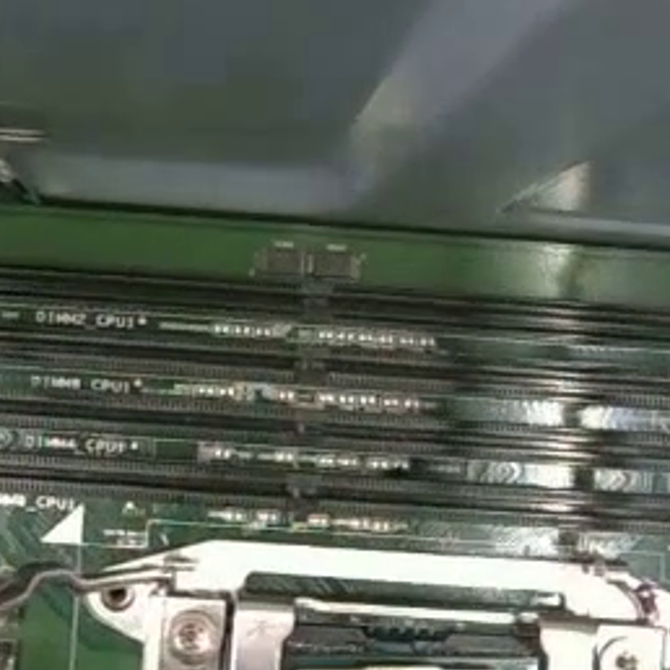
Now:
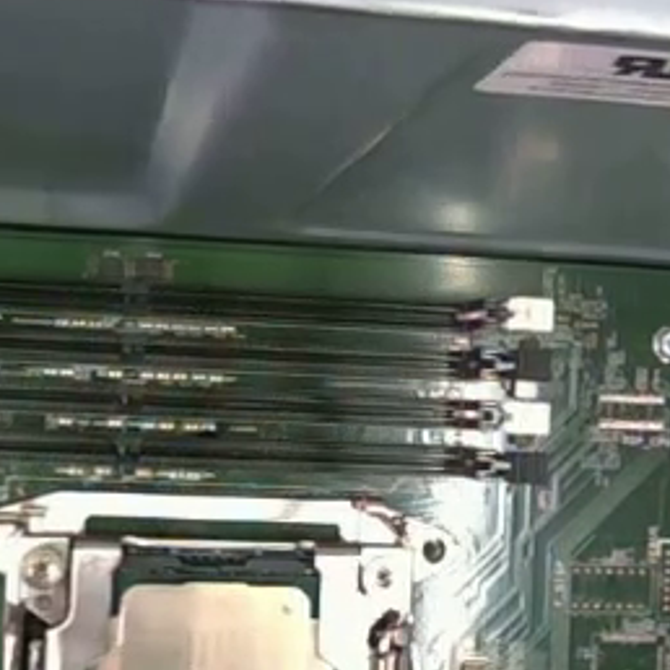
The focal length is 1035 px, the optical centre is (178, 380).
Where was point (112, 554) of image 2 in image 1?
[283, 620]
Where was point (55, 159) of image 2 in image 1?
[242, 109]
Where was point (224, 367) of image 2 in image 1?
[423, 390]
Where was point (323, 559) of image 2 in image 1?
[549, 637]
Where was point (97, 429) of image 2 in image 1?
[262, 464]
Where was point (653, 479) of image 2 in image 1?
out of view
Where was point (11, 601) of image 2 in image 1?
out of view
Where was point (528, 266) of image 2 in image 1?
out of view
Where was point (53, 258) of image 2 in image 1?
[212, 249]
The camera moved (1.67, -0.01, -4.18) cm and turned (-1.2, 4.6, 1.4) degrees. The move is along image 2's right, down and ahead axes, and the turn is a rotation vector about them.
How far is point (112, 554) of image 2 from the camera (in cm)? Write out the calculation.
Match in image 1: (283, 620)
Lens distortion: small
Corrected for the turn = (283, 620) rotated by (1.2, -4.6, -1.4) degrees = (205, 594)
Shift in x = 205 − 112 = 93 px
Pixels from centre = 205 − 178 = 27 px
Depth = (focal length × move right − pixels from centre × move ahead) ÷ shift = (1035 × 1.67 − 27 × (-4.18)) ÷ 93 = (1728.45 − (-112.86)) ÷ 93 = 1841.31 ÷ 93 = 19.8 cm
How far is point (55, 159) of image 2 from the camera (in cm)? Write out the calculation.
Match in image 1: (242, 109)
Lens distortion: small
Corrected for the turn = (242, 109) rotated by (1.2, -4.6, -1.4) degrees = (152, 86)
Shift in x = 152 − 55 = 97 px
Pixels from centre = 152 − 178 = -26 px
Depth = (focal length × move right − pixels from centre × move ahead) ÷ shift = (1035 × 1.67 − (-26) × (-4.18)) ÷ 97 = (1728.45 − 108.68) ÷ 97 = 1619.77 ÷ 97 = 16.7 cm
